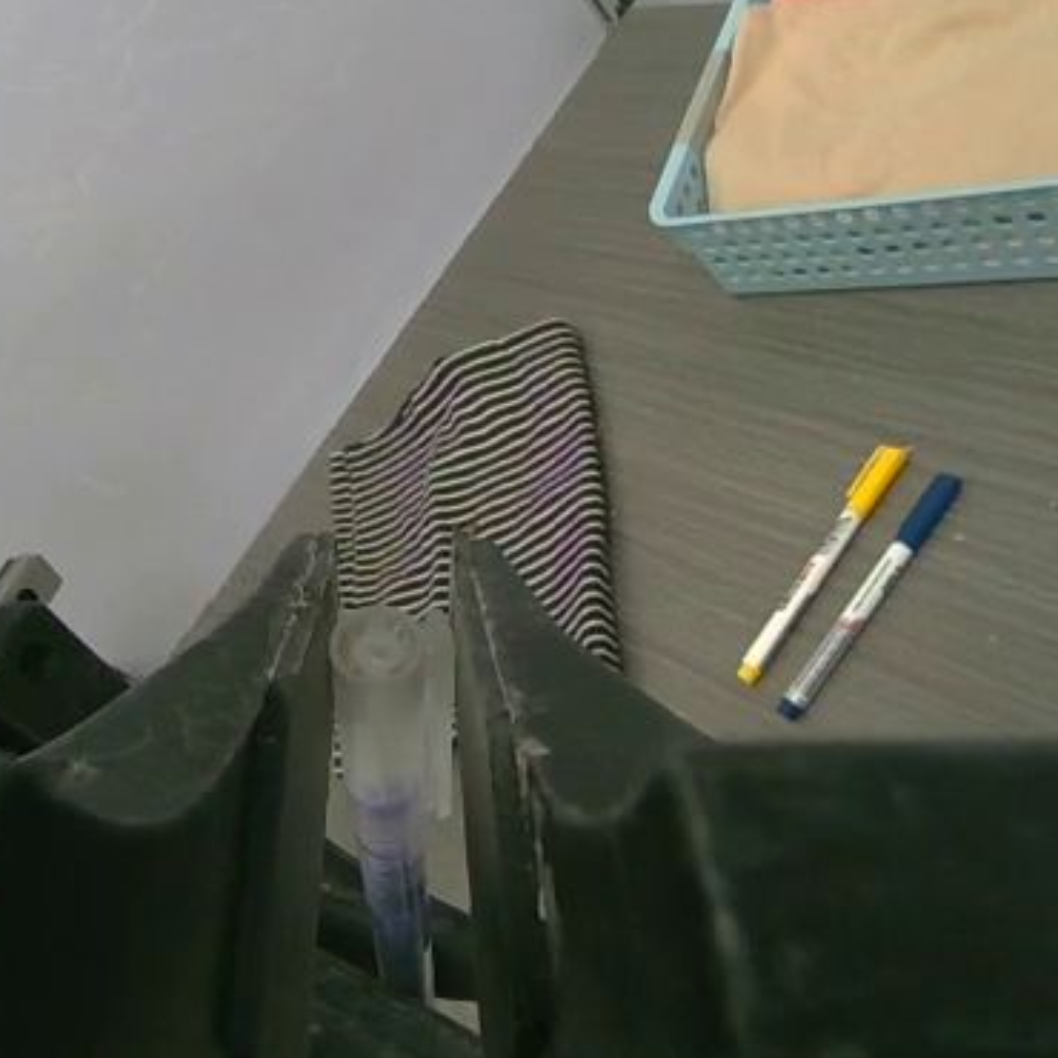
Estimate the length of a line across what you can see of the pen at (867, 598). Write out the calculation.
True span: about 14.0 cm
Endpoints: (787, 715), (953, 475)
Span in the image = sqrt((953 - 787)^2 + (715 - 475)^2) = 292 px
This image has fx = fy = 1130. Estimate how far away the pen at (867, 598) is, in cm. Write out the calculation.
Depth = focal length * true span / span in the image = 1130 * 14.0 / 292 = 54.2 cm
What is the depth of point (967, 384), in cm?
56.8
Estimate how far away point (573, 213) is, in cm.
85.0
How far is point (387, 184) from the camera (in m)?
0.930
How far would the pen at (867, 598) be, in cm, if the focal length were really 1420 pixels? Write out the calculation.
Depth = focal length * true span / span in the image = 1420 * 14.0 / 292 = 68.1 cm
